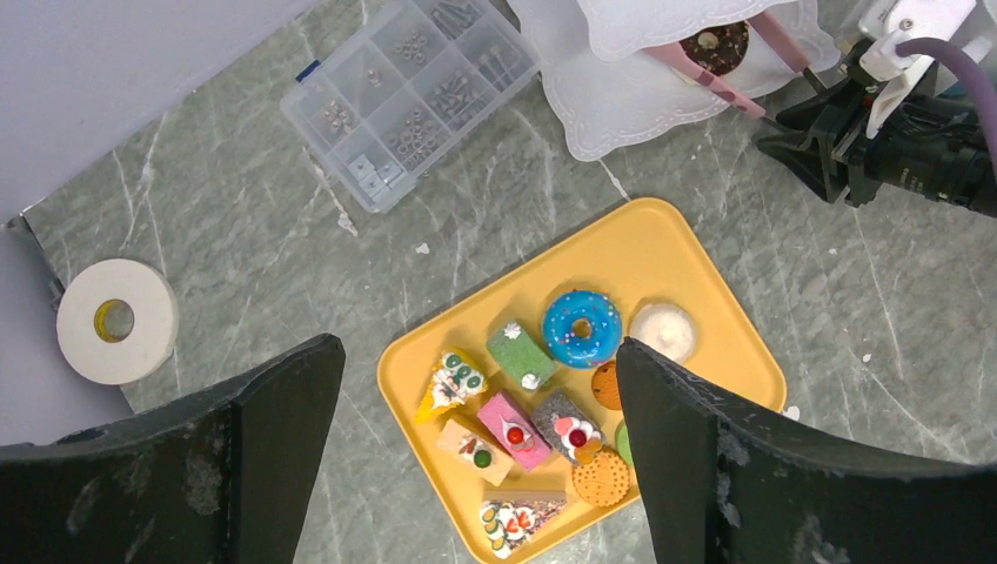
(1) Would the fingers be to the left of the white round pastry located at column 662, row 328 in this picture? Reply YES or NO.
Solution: YES
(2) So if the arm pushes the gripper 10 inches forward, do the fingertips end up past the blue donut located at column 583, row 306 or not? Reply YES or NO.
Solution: YES
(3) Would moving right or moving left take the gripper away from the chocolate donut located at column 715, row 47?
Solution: left
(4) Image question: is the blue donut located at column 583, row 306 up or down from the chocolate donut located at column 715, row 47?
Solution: down
